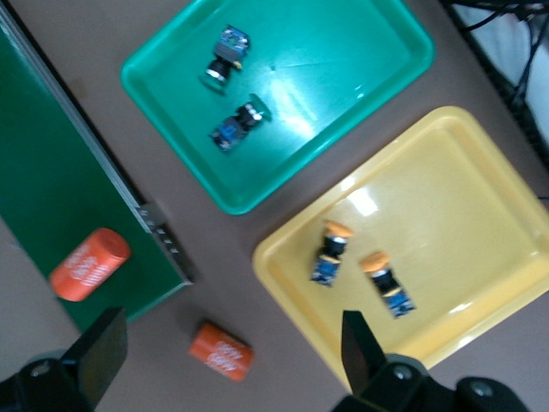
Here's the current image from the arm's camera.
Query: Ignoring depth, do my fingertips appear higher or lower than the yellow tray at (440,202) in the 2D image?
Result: Lower.
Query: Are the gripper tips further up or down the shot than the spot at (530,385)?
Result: Up.
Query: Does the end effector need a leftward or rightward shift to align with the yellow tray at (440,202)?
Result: Right.
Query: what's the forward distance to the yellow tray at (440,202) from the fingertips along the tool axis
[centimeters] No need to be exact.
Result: Around 31 centimeters.
